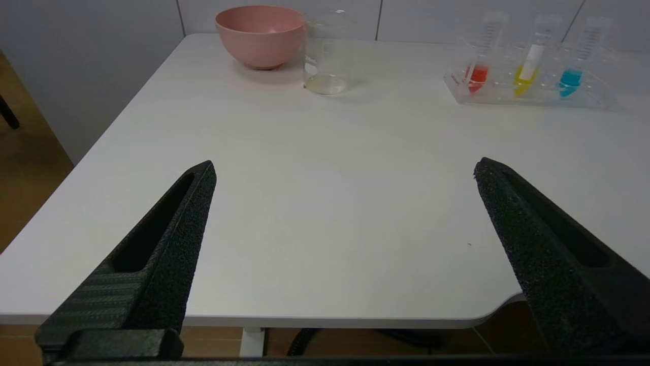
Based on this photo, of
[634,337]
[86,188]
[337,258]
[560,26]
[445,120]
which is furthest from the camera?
[560,26]

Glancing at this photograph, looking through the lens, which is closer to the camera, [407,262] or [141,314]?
[141,314]

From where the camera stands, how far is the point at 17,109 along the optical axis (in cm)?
175.9

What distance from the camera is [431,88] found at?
21.24 inches

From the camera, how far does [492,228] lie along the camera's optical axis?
1.078ft

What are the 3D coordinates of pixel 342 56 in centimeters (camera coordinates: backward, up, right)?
(-48.5, 18.3, 3.1)

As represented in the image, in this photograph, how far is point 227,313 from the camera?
0.255 m

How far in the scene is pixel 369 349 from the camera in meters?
0.921

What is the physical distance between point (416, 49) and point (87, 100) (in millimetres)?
796

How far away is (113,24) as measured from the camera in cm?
67.4

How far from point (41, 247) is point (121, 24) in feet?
1.864

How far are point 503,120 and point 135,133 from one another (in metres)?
0.509

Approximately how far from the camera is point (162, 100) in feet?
1.571

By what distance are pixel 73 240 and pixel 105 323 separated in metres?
0.300

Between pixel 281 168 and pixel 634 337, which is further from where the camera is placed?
pixel 281 168

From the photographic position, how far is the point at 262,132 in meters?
0.430

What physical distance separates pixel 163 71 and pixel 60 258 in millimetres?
363

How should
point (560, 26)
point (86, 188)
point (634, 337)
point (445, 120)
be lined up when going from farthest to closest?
point (560, 26)
point (445, 120)
point (86, 188)
point (634, 337)

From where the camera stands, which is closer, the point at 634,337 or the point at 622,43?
the point at 634,337

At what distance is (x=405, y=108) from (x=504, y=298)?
0.983ft

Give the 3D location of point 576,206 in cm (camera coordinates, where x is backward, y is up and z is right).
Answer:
(-35.7, -2.8, 28.0)

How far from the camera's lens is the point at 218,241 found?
30.4 centimetres

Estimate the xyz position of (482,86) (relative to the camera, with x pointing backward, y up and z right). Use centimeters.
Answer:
(-49.9, 14.5, 24.6)
